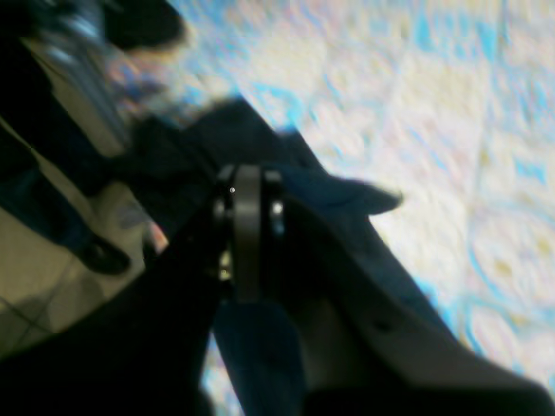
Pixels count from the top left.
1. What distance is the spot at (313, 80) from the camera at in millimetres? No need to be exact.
396
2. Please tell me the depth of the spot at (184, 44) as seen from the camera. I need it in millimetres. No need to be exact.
439
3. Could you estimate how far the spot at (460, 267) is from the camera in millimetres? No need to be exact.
282
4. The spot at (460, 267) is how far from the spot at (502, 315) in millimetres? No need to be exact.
45
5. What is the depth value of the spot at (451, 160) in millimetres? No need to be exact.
334
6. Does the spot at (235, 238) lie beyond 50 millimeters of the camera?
yes
